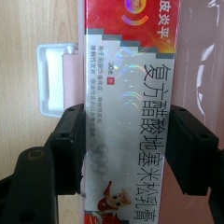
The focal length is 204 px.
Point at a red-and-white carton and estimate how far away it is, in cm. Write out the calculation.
Position in the image: (129, 107)
Opposite edges: (85, 110), (169, 113)
Size in the image = sqrt((169 - 85)^2 + (113 - 110)^2) = 84 px
Actual size: about 3.9 cm
Distance from the camera = focal length * actual size / size in the image = 204 * 3.9 / 84 = 9.5 cm
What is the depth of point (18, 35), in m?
0.222
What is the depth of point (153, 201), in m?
0.105
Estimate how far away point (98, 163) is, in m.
0.100
